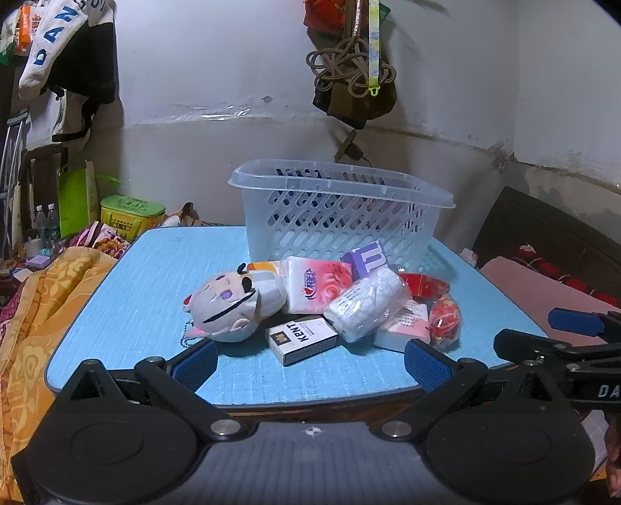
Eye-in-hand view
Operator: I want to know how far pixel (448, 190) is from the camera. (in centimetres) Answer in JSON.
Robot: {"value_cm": 118.4}
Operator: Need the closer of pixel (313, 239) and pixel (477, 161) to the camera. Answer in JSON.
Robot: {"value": "pixel (313, 239)"}
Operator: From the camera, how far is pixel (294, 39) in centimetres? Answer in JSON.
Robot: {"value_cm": 83.9}
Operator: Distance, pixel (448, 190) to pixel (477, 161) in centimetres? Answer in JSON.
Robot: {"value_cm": 21.4}
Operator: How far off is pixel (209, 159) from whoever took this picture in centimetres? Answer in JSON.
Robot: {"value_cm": 103.0}
